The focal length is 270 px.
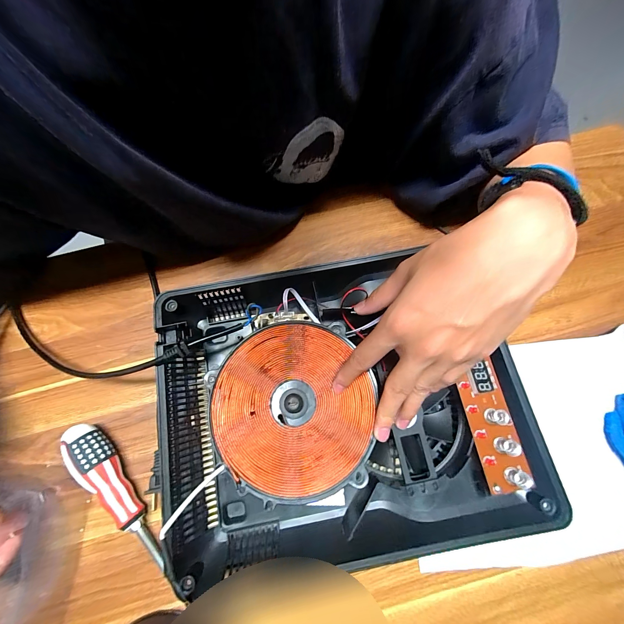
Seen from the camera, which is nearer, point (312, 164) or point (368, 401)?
point (368, 401)

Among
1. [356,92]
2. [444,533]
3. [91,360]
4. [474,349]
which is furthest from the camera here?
[91,360]

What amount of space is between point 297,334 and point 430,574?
0.267 meters

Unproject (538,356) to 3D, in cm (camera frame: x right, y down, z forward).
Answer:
(32.5, 6.4, 39.0)

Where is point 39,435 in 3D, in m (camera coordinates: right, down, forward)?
(-0.308, 0.140, 0.306)

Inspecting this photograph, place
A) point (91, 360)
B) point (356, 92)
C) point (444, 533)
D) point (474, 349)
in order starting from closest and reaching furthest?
1. point (474, 349)
2. point (356, 92)
3. point (444, 533)
4. point (91, 360)

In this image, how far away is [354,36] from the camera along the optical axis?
0.640 ft

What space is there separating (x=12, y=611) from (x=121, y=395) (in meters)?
0.216

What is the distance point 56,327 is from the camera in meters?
0.335

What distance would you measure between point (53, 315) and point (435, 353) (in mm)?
439

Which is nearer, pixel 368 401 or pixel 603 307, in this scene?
pixel 368 401

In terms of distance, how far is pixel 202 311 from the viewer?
0.309 meters

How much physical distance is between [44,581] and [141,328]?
0.262 m

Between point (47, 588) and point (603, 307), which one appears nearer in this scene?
point (47, 588)

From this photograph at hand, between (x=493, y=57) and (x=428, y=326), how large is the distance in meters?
0.213

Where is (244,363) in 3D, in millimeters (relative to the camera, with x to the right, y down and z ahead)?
(-68, 52, 272)

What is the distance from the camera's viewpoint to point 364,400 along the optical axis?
0.833 ft

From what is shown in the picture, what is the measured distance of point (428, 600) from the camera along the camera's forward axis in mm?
261

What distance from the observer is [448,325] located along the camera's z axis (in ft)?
0.584

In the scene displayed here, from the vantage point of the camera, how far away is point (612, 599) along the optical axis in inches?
10.20

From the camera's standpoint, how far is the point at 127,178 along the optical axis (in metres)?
0.207

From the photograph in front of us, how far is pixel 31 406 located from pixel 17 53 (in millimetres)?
346

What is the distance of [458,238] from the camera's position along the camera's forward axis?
0.573 feet
